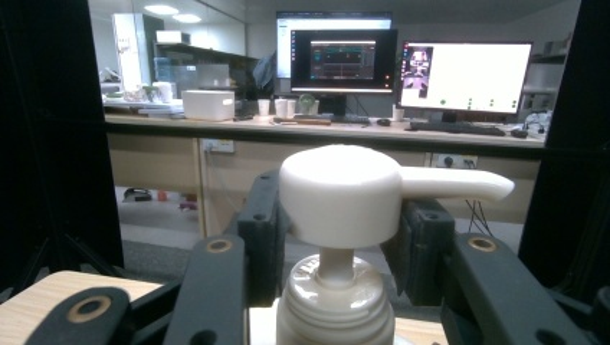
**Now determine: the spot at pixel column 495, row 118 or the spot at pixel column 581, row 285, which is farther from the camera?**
spot at pixel column 495, row 118

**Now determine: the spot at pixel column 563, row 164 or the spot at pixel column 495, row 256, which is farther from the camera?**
spot at pixel column 563, row 164

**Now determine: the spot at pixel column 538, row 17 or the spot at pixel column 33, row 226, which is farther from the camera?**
spot at pixel column 538, row 17

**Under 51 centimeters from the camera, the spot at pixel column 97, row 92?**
No.

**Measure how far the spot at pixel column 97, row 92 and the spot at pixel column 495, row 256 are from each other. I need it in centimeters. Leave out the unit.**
138

